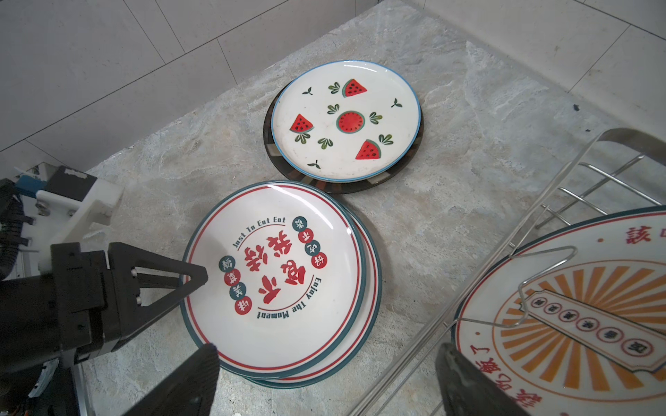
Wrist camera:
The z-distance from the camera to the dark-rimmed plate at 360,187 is 28 cm.
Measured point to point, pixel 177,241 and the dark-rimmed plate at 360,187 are 25 cm apart.
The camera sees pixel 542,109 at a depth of 34 cm.
